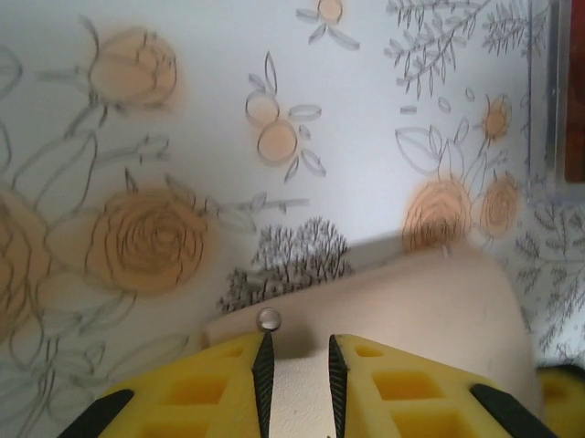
When you look at this picture and think about how far things are from the camera, which would you say is nearer, pixel (42, 58) or pixel (239, 132)? Answer: That would be pixel (42, 58).
Can you tell if pixel (179, 273) is more than 5 cm away from the camera? Answer: Yes.
is pixel (482, 247) more distant from the lens than pixel (452, 56) Answer: Yes.
What's the distance between pixel (482, 247) and pixel (42, 58)? No need to be exact. Answer: Approximately 17 cm.
What is the distance between the camera and pixel (463, 321)? No need to be exact. Answer: Its depth is about 11 cm.
If I drew a straight line from pixel (179, 273) to pixel (452, 56), how long would it be? No need to be exact. Answer: It comes to 12 cm.
How far off is pixel (91, 332) from whoever took this picture? No need to be exact. Answer: About 8 cm from the camera.
Now find how far pixel (239, 132) is from pixel (91, 332). No need to be exact. Answer: ~6 cm
